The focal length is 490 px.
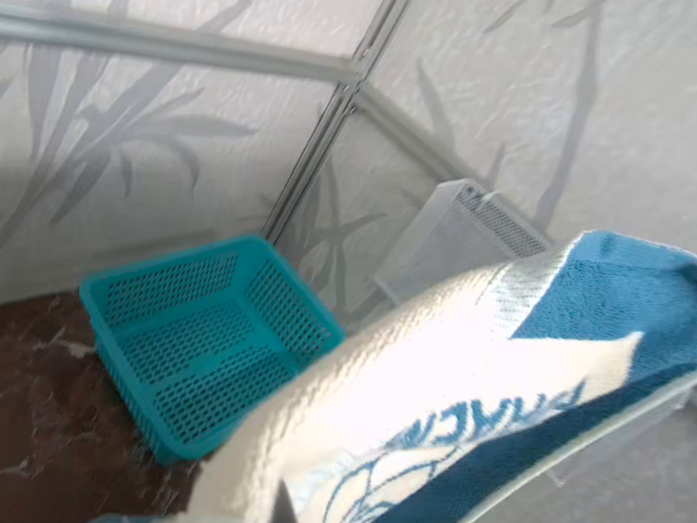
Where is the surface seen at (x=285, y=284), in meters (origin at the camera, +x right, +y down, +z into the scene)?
(-0.111, 0.035, 0.833)

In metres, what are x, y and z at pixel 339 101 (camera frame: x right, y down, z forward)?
(-0.022, -0.269, 0.879)

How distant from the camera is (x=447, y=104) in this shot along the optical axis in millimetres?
799

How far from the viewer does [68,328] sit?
647 millimetres

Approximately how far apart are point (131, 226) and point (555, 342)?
688mm

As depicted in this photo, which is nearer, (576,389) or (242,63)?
(576,389)

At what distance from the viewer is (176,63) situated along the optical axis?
60.2cm

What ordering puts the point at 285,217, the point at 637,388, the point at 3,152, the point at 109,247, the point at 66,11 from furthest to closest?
the point at 285,217, the point at 109,247, the point at 3,152, the point at 66,11, the point at 637,388

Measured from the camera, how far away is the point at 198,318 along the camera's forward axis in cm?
78.7

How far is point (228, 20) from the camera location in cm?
61.6

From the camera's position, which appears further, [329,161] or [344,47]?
[329,161]

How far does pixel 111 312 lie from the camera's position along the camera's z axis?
2.140ft

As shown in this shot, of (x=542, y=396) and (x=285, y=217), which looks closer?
(x=542, y=396)

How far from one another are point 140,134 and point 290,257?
0.461m

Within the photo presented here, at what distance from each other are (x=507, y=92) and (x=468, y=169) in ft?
0.377

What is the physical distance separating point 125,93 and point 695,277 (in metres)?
0.581

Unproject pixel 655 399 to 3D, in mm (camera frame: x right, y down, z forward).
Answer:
(139, 59, 265)

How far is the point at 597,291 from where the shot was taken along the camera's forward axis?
246 mm

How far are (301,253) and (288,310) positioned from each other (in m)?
0.209

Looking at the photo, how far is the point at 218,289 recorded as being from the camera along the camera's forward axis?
835mm

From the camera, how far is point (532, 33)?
716 mm

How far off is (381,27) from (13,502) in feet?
2.622

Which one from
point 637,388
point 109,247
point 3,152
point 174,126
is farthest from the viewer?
point 109,247
